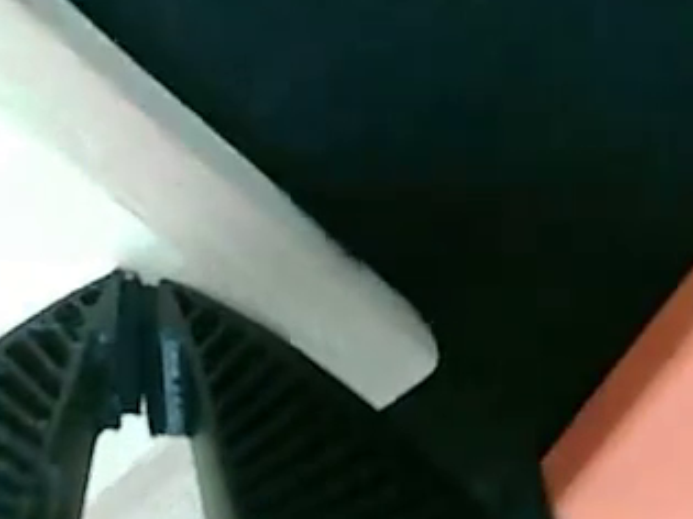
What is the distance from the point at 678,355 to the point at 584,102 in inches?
1.40

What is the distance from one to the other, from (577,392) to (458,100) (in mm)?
46

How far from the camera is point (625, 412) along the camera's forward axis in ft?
0.436

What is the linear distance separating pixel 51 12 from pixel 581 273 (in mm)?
69

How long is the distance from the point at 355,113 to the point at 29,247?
4.8cm

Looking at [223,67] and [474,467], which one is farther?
[474,467]

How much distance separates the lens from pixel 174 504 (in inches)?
5.71

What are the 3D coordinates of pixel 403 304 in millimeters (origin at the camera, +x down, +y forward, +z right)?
(6, 128, 7)

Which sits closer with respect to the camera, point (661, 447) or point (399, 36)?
point (399, 36)

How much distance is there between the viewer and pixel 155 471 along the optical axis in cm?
14.5

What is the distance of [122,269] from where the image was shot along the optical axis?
129 mm

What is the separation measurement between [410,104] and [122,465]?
0.233ft

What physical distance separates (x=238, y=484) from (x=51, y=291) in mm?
50

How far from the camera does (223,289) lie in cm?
12.4

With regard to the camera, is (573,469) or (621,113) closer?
(621,113)

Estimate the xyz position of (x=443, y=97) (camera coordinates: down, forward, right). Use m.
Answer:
(-0.018, 0.110, 0.010)

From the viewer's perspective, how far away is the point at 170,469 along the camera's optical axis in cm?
14.4

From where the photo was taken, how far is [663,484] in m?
0.140

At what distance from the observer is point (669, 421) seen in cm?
13.3

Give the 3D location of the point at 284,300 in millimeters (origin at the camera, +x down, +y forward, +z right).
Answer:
(5, 124, -8)

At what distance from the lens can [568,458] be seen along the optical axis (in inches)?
5.52
